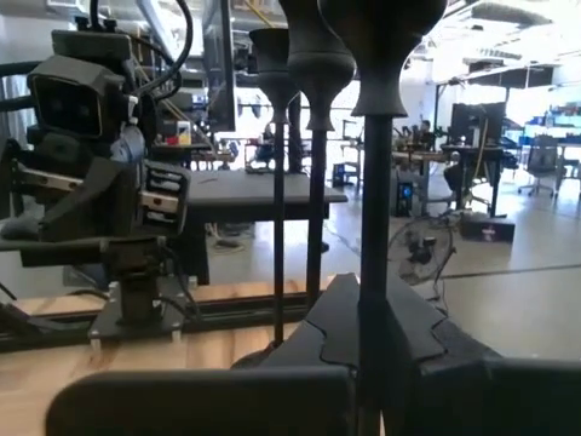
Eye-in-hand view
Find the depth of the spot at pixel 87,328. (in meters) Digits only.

0.584

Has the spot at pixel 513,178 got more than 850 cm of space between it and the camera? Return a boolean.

False

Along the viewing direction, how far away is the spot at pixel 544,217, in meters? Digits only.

4.286

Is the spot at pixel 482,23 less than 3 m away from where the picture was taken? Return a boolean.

False

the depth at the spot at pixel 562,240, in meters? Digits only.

3.660

